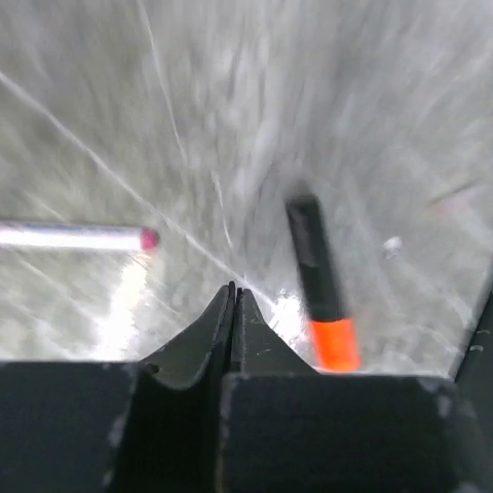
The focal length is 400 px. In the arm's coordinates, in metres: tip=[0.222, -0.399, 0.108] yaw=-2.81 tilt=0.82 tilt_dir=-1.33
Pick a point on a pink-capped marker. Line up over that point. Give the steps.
Pink-capped marker: at (4, 233)
Where the gripper would land: (229, 266)
Offset right in the image ≈ -0.129 m
Offset up in the image ≈ 0.020 m
Image right, in the arm's axes = (cos(yaw), sin(yaw)) = (cos(-2.81), sin(-2.81)) = (-0.946, -0.326)
Image up, in the arm's axes = (-sin(yaw), cos(yaw)) = (0.326, -0.946)
Move = offset right × image right + offset up × image up = -0.129 × (-0.946, -0.326) + 0.020 × (0.326, -0.946) = (0.129, 0.023) m
Target = tip + move = (0.222, -0.399) + (0.129, 0.023) = (0.351, -0.376) m
Distance to move = √(0.129² + 0.023²) = 0.131 m
Lined up already (within 0.02 m)? 0.131 ≥ 0.02, so no
